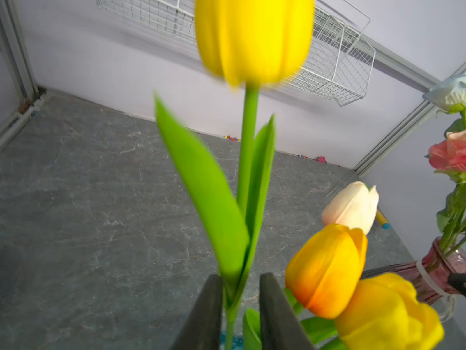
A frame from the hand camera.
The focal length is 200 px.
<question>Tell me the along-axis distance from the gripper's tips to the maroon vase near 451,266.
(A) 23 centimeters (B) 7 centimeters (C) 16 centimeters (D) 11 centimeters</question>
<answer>C</answer>
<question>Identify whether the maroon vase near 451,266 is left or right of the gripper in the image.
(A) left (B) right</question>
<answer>B</answer>
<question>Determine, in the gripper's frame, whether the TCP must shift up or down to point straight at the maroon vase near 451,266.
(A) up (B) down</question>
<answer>B</answer>
